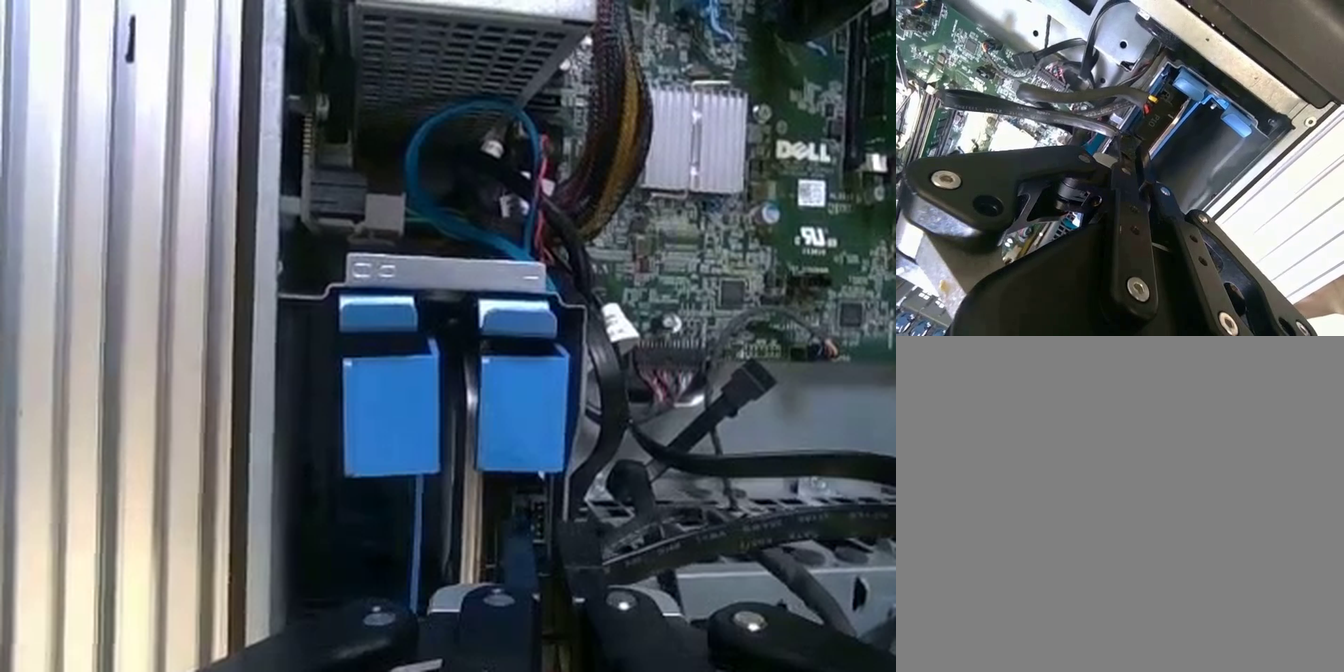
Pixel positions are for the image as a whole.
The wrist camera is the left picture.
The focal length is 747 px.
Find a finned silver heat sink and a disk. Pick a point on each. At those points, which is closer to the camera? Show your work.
Finned silver heat sink: at (693, 141), depth ≈ 30.6 cm
Disk: at (520, 390), depth ≈ 16.6 cm
Comparison: 16.6 < 30.6
Closer: disk
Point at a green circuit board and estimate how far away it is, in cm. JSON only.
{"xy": [820, 144], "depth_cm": 32.2}
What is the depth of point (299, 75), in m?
0.171
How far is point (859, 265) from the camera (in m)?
0.329
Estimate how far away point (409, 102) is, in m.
0.220
